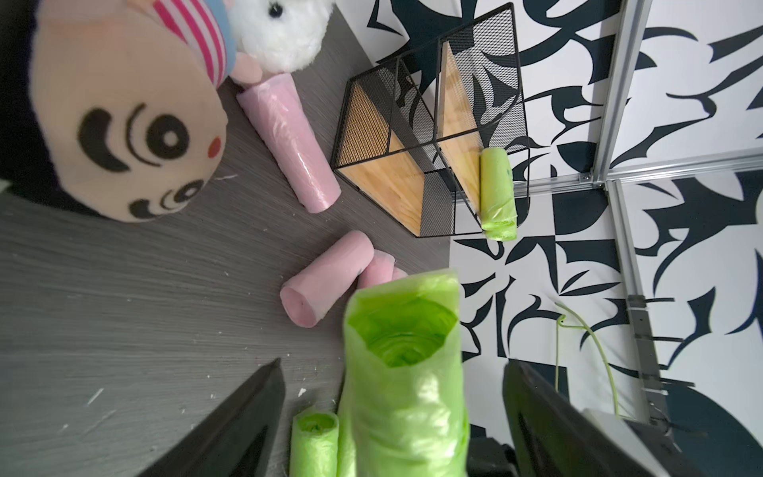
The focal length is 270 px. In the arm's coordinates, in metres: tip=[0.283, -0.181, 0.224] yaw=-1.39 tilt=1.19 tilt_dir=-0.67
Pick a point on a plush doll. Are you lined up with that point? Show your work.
Plush doll: pixel (115, 133)
Going straight down, the gripper lands at: (134, 332)
Offset right in the picture ~ -0.053 m
Offset up in the picture ~ 0.093 m
Picture right, in the arm's axes = (cos(yaw), sin(yaw)) = (cos(-1.39), sin(-1.39)) = (0.180, -0.984)
Picture up, in the arm's axes = (-sin(yaw), cos(yaw)) = (0.984, 0.180)
Move = offset right * picture right + offset up * picture up = -0.053 * (0.180, -0.984) + 0.093 * (0.984, 0.180) = (0.082, 0.069) m
New position = tip + move = (0.283, -0.181) + (0.082, 0.069) = (0.365, -0.112) m
Length of the move = sqrt(0.082**2 + 0.069**2) = 0.107 m
Lined up (within 0.02 m)? 0.107 >= 0.02, so no
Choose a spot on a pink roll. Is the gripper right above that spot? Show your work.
Pink roll: pixel (271, 105)
Going straight down, the gripper lands at: (134, 332)
Offset right in the picture ~ 0.057 m
Offset up in the picture ~ 0.189 m
Picture right, in the arm's axes = (cos(yaw), sin(yaw)) = (cos(-1.39), sin(-1.39)) = (0.180, -0.984)
Picture up, in the arm's axes = (-sin(yaw), cos(yaw)) = (0.984, 0.180)
Move = offset right * picture right + offset up * picture up = 0.057 * (0.180, -0.984) + 0.189 * (0.984, 0.180) = (0.196, -0.022) m
New position = tip + move = (0.283, -0.181) + (0.196, -0.022) = (0.479, -0.203) m
Length of the move = sqrt(0.196**2 + (-0.022)**2) = 0.197 m
Lined up (within 0.02 m)? 0.197 >= 0.02, so no
